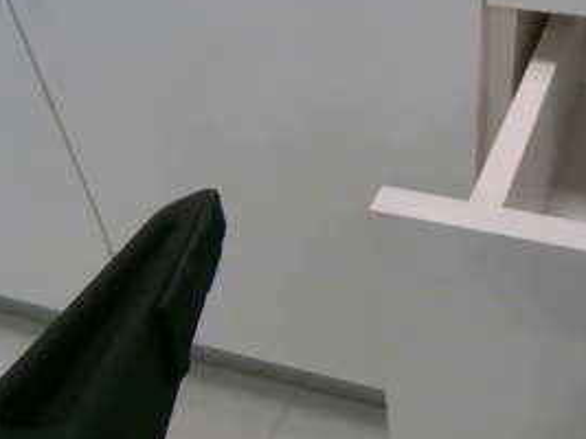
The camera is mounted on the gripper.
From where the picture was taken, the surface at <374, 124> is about 54.2 centimeters away.
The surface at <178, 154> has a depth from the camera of 65.0 centimeters.
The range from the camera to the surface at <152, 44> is 59.2 centimeters.
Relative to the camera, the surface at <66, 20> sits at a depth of 61.6 centimeters.
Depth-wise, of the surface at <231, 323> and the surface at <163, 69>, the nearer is the surface at <163, 69>.
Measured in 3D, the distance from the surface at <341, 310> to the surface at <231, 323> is 13.4 centimeters.
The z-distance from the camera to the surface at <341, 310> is 67.9 centimeters.
